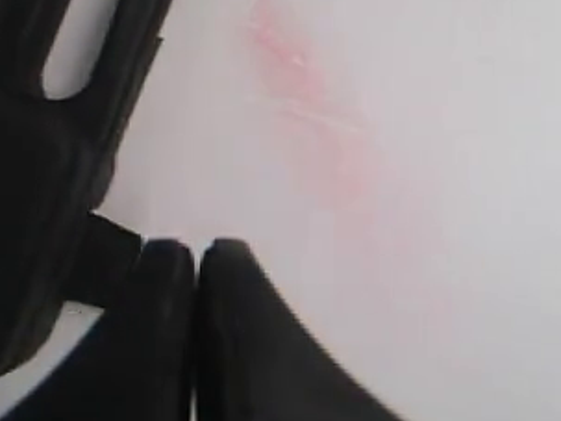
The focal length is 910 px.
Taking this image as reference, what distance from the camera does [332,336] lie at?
32.0cm

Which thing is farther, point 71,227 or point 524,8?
point 524,8

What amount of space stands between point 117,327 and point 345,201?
23.1cm

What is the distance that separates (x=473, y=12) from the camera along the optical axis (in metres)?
0.32

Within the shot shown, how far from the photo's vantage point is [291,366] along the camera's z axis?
0.09 meters

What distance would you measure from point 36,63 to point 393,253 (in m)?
0.14

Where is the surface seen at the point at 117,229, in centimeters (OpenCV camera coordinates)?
(-5.0, 0.6, 28.1)

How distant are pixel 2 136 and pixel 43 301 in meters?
0.05

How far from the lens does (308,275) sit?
320mm

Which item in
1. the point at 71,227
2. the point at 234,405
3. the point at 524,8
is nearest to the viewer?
the point at 234,405

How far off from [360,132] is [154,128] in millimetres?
72

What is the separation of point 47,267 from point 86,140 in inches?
1.57

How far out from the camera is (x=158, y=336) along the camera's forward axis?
3.58 inches

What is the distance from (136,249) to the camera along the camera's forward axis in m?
0.28

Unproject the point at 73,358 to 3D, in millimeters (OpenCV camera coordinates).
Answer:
(-19, 14, 86)

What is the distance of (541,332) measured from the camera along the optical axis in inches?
12.49

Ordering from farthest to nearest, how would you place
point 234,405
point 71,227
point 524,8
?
point 524,8, point 71,227, point 234,405

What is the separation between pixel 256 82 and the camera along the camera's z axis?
32.2 cm

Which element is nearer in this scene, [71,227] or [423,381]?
[71,227]

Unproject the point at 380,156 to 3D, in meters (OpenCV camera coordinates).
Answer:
(0.034, -0.019, 0.320)

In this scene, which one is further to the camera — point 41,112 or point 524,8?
point 524,8

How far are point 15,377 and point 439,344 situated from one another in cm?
14.5

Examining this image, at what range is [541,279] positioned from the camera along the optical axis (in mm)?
318
